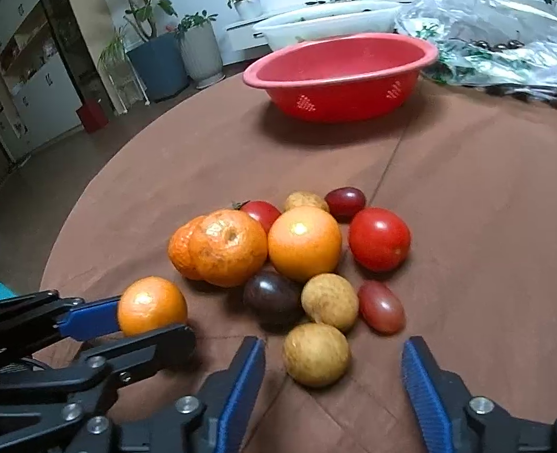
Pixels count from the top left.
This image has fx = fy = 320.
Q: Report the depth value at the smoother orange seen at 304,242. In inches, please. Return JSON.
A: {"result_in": 5.9}
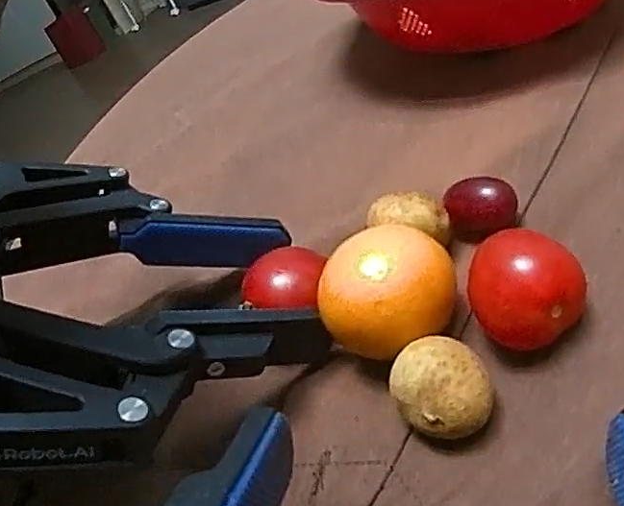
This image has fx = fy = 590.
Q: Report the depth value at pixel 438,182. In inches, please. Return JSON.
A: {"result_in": 8.7}
